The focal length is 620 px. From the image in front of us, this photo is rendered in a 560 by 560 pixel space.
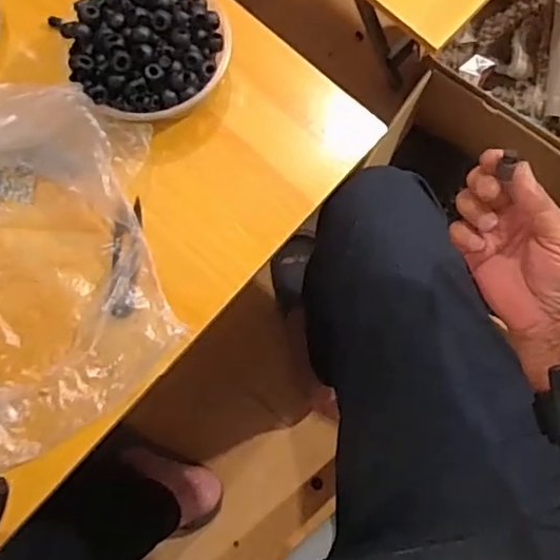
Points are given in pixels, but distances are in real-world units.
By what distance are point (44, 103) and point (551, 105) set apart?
0.78 m

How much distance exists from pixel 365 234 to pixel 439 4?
258 mm

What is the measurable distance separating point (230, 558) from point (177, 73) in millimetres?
747

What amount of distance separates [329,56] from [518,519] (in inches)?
34.76

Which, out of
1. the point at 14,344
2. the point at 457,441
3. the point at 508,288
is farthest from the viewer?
the point at 14,344

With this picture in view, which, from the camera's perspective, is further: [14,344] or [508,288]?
[14,344]

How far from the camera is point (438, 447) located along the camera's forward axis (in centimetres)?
52.8

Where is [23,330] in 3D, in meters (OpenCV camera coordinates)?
(-0.210, 0.036, 0.576)

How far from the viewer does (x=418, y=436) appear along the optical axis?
1.757 ft

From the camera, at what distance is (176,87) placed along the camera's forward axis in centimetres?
53.1

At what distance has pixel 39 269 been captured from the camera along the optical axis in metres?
0.58

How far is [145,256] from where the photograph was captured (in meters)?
0.55

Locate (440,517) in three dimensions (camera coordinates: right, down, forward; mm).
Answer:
(135, 188, 518)

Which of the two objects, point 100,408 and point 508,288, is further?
point 100,408

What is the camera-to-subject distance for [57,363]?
22.10 inches

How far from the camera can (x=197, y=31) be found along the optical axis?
0.54 m

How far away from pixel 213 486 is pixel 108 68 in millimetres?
646

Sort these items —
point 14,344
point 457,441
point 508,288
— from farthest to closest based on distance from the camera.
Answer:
point 14,344 > point 457,441 > point 508,288

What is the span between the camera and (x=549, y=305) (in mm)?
412

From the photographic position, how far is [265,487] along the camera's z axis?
1.02 m

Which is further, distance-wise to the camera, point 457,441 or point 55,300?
point 55,300

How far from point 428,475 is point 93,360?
0.963 feet

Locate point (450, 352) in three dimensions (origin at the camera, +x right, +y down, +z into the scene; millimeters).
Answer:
(150, 60, 528)
